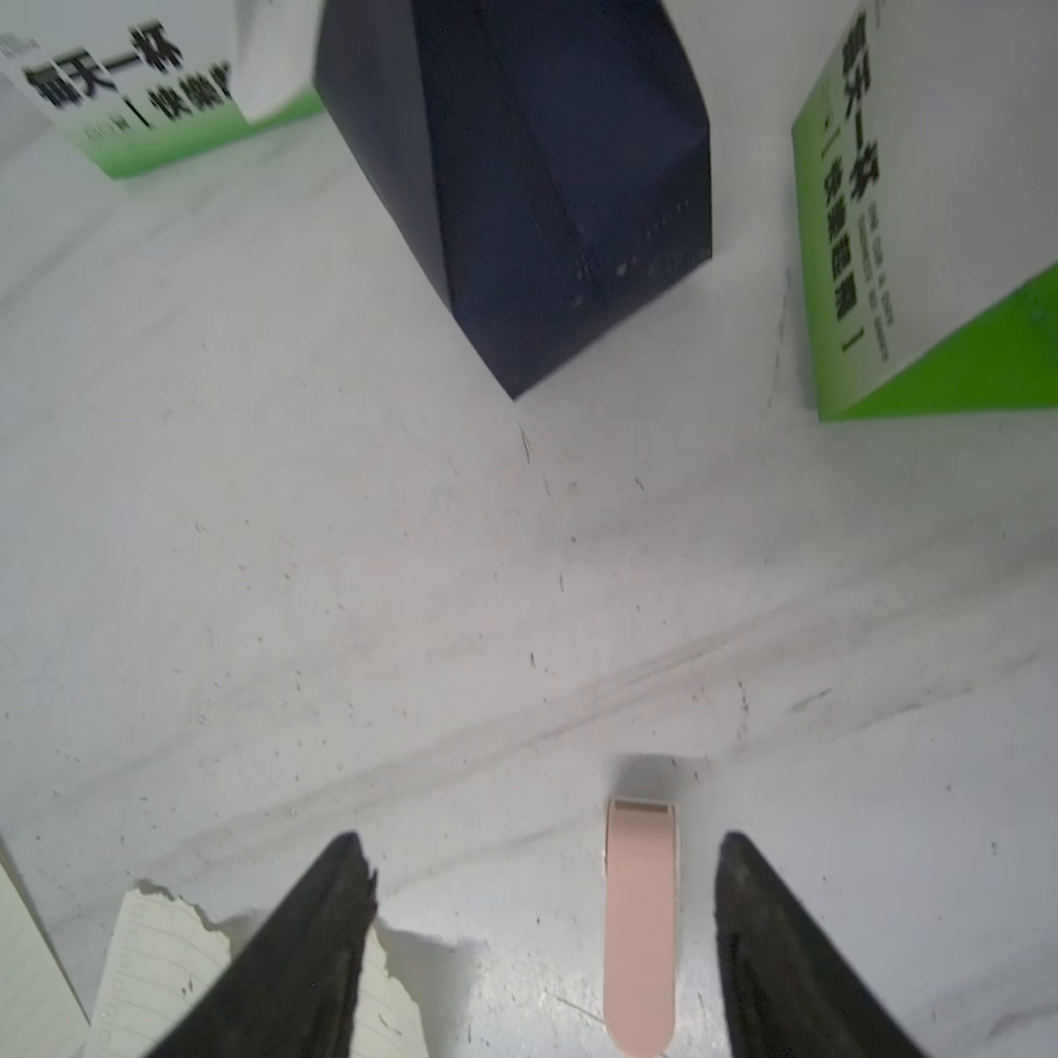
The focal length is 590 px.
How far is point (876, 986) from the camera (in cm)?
20.0
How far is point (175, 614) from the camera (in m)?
0.286
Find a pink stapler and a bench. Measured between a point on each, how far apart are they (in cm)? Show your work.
Pink stapler: at (640, 923), depth ≈ 19.6 cm
Bench: at (358, 597), depth ≈ 26.5 cm
Difference across the image ≈ 14.8 cm
Depth difference = 26.5 - 19.6 = 6.9 cm
Total distance = sqrt(difference across the image^2 + depth difference^2) = sqrt(14.8^2 + 6.9^2) = 16.3 cm
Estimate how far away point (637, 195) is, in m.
0.192
